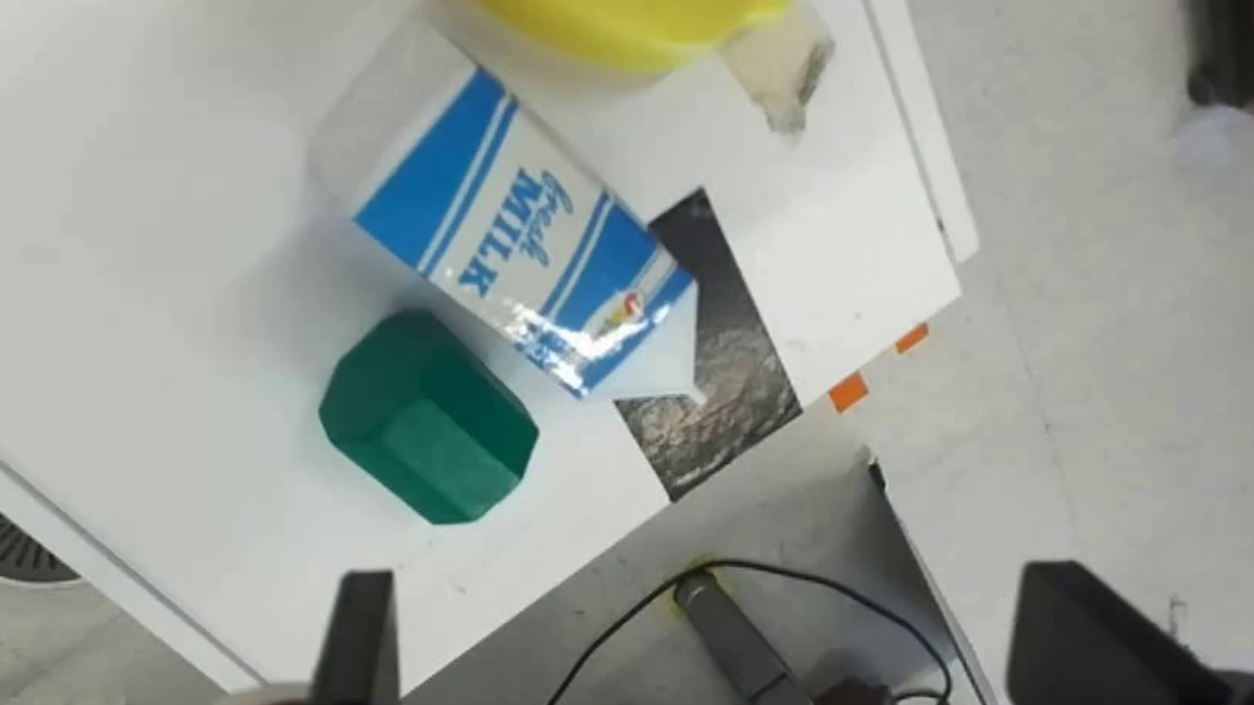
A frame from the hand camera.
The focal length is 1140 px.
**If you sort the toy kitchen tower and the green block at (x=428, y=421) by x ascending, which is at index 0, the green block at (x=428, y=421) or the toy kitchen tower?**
The toy kitchen tower

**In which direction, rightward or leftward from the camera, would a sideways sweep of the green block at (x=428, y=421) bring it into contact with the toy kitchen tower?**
Leftward

